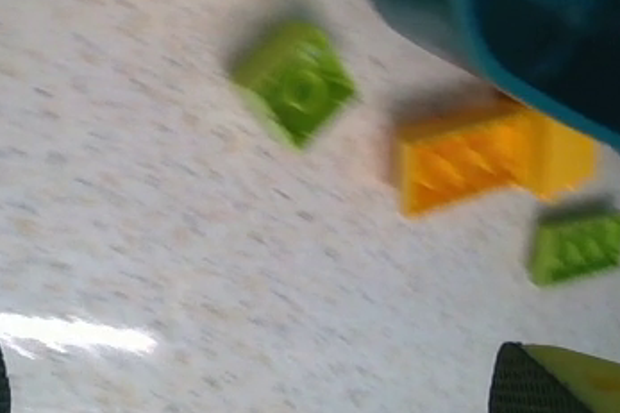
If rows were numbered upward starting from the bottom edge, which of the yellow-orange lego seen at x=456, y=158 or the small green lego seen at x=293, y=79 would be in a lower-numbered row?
the yellow-orange lego
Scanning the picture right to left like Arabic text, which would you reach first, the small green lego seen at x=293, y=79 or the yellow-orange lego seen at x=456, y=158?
the yellow-orange lego
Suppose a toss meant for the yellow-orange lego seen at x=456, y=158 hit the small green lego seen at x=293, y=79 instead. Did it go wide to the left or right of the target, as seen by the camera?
left
